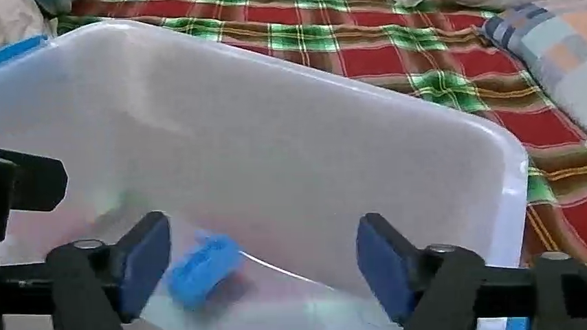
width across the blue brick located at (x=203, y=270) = 2.8cm
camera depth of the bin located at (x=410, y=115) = 24.7cm
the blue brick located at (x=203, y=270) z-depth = 29.4cm
